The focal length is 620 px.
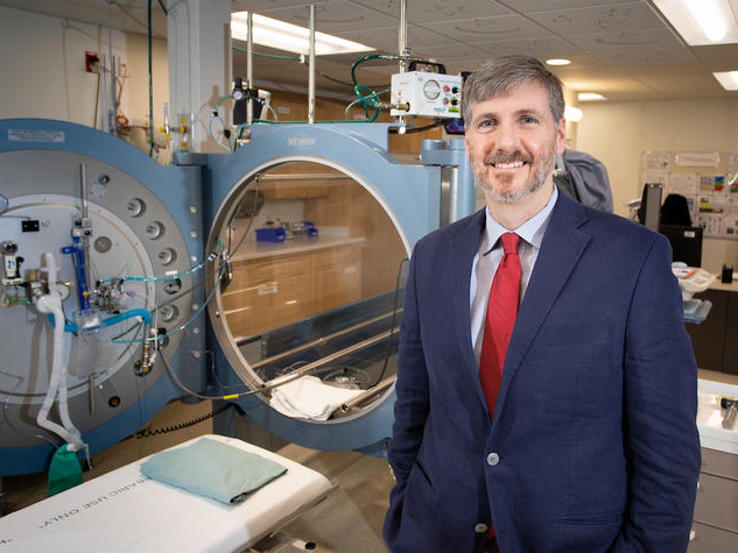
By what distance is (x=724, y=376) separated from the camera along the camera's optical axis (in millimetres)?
4748

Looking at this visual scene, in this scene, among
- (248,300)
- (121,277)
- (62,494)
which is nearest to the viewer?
(62,494)

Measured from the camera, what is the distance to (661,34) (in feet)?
12.7

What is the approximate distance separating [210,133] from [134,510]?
185 centimetres

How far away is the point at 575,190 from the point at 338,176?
95 cm

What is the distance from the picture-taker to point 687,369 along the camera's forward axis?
1064 mm

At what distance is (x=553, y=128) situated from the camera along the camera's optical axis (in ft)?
3.96

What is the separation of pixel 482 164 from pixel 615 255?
11.8 inches

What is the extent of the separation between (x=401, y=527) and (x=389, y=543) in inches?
2.6

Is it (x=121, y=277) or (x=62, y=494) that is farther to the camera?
(x=121, y=277)

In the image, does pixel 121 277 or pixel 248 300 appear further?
pixel 248 300

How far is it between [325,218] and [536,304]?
189 cm

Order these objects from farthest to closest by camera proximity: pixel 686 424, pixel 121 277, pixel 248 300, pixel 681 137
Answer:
1. pixel 681 137
2. pixel 248 300
3. pixel 121 277
4. pixel 686 424

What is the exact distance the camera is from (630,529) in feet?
3.73

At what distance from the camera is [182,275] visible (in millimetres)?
2376

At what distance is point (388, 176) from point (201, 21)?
5.47 ft

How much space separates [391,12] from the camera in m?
3.38

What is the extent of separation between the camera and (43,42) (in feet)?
11.9

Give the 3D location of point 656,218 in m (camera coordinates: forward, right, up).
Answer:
(4.14, 1.89, 0.38)

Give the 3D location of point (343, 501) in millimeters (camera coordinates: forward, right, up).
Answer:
(2762, -114, -997)

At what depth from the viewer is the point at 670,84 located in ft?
21.0

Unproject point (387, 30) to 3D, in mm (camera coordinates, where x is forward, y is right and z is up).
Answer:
(3903, 116, 1539)

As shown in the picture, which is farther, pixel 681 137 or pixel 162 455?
pixel 681 137
